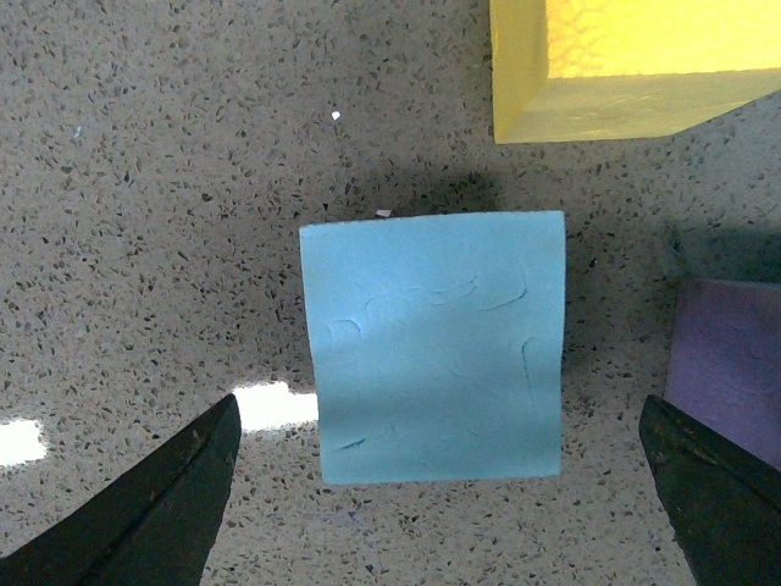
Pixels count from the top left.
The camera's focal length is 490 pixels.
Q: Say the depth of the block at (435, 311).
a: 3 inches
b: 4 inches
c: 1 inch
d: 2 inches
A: b
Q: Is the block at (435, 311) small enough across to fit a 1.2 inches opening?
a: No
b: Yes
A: a
